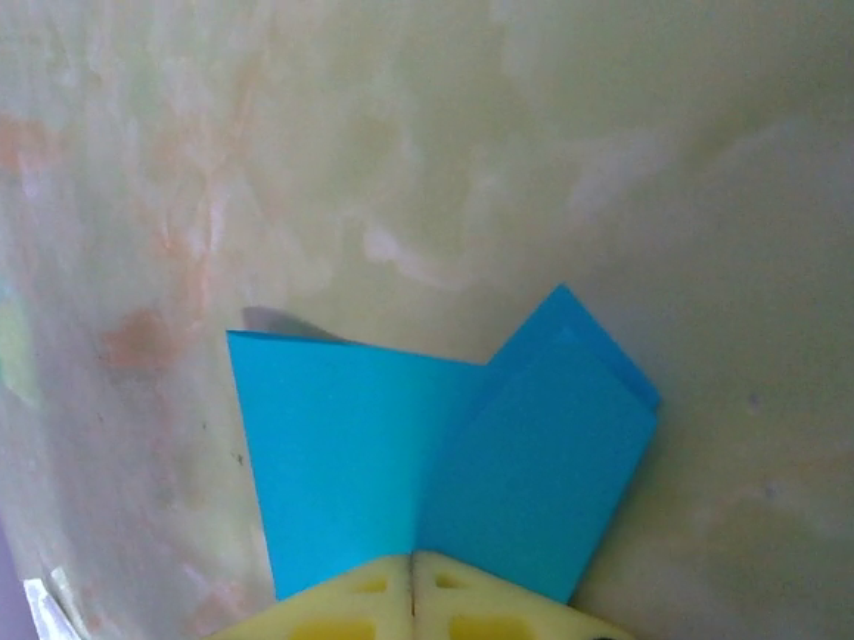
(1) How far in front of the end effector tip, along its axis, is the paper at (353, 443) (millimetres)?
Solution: 11 mm.
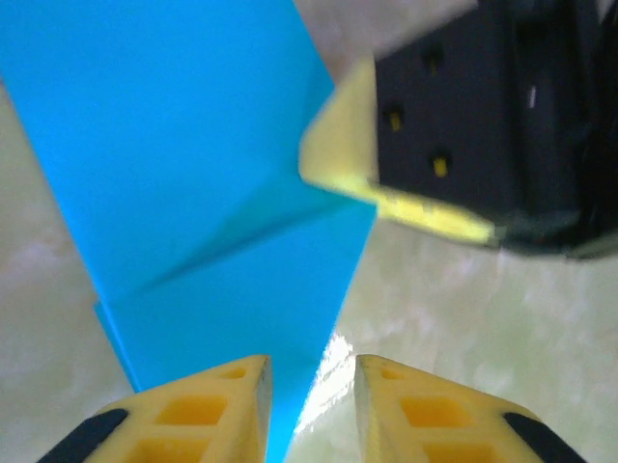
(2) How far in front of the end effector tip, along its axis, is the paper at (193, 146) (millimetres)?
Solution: 59 mm.
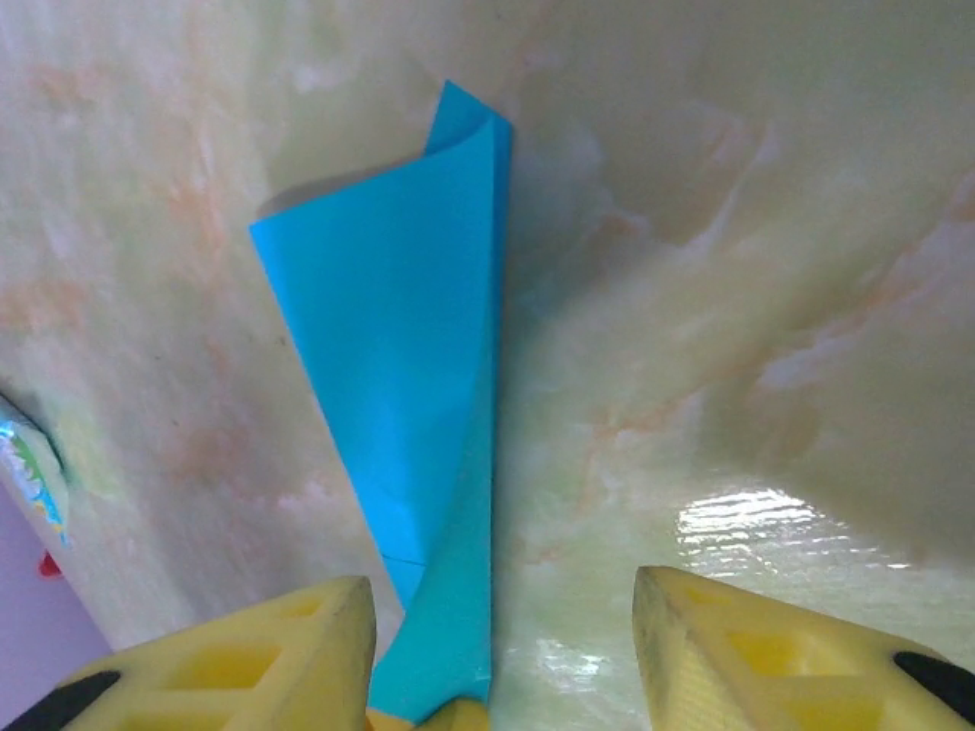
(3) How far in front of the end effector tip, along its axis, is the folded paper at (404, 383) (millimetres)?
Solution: 57 mm.
